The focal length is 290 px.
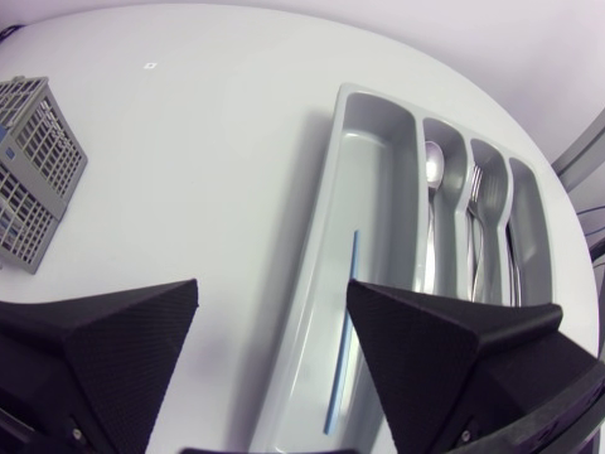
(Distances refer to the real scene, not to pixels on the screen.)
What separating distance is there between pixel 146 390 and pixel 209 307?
155mm

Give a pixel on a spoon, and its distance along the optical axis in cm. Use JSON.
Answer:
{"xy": [434, 160], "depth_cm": 29.4}

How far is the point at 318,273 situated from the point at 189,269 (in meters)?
0.107

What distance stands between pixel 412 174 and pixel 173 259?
22.4 cm

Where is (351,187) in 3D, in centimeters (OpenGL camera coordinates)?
(4.9, 3.9, -28.2)

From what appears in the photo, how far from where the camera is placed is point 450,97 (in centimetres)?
40.8

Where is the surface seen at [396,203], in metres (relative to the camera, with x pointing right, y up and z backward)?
(0.091, 0.022, -0.267)

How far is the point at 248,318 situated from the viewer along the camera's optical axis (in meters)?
0.215

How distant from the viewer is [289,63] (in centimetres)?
36.7

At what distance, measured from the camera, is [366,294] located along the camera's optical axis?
3.69 inches

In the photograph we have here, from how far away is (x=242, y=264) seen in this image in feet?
0.766

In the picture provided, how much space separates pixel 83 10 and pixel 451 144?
89.7 cm

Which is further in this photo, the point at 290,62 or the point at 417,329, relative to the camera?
the point at 290,62

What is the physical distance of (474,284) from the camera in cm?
25.3

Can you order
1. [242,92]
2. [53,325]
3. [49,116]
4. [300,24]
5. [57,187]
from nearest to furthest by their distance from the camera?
[53,325]
[49,116]
[57,187]
[242,92]
[300,24]

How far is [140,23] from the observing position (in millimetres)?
390

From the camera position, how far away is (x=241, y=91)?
0.325m

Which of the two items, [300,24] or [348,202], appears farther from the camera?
[300,24]

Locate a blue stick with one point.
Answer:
(347, 329)
